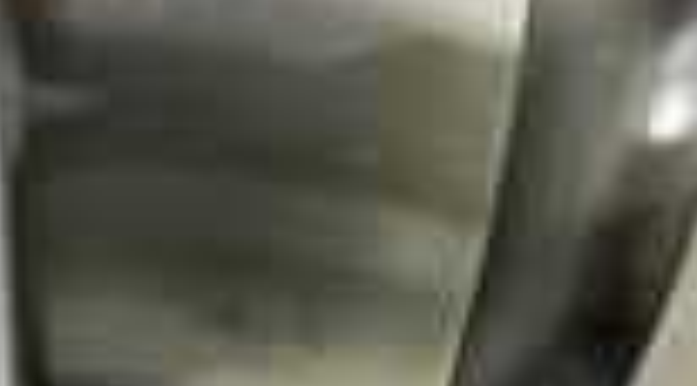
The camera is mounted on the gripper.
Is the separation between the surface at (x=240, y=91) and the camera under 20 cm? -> Yes
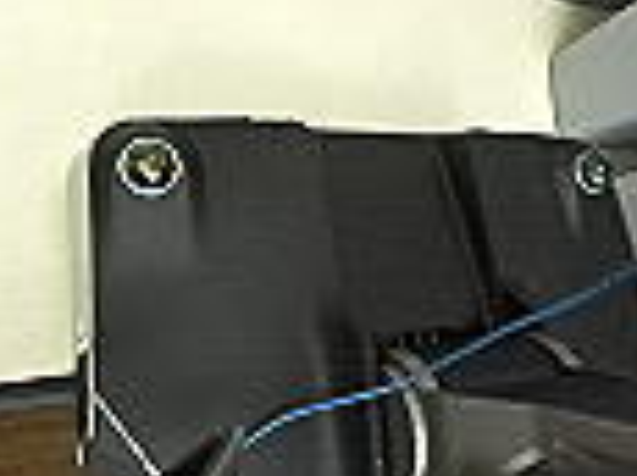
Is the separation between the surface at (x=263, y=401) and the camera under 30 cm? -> No
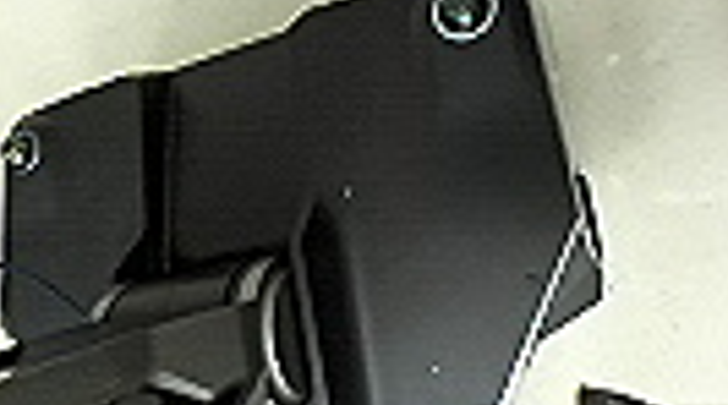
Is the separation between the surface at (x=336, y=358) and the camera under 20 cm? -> No
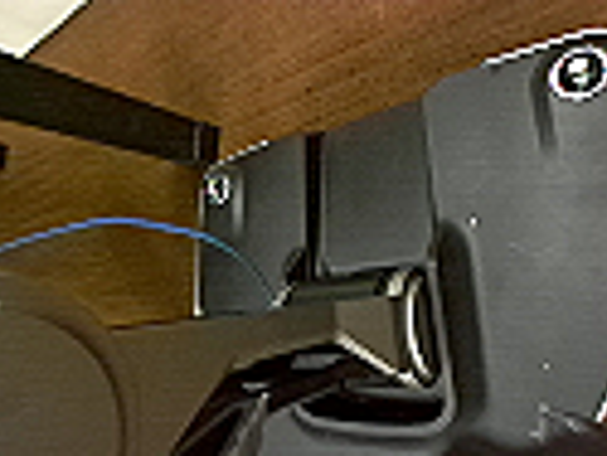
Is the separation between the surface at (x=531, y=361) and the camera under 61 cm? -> Yes
